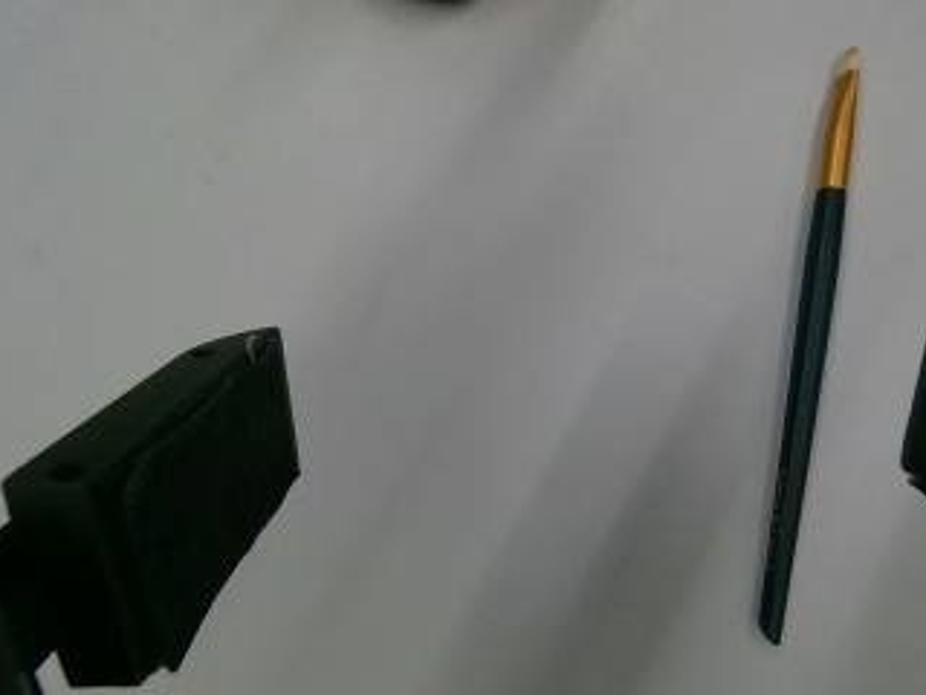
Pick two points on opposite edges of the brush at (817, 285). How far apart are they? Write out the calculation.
Actual size ≈ 15.8 cm
Endpoints: (771, 641), (849, 49)
Apparent size = √((849 - 771)² + (641 - 49)²) = 597 px
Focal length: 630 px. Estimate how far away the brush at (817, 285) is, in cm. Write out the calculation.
Distance = focal length · actual size / apparent size = 630 · 15.8 / 597 = 16.7 cm
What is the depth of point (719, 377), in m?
0.16
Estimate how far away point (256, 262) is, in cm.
18.0
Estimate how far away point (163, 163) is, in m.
0.19
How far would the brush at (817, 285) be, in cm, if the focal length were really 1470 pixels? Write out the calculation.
Distance = focal length · actual size / apparent size = 1470 · 15.8 / 597 = 38.9 cm
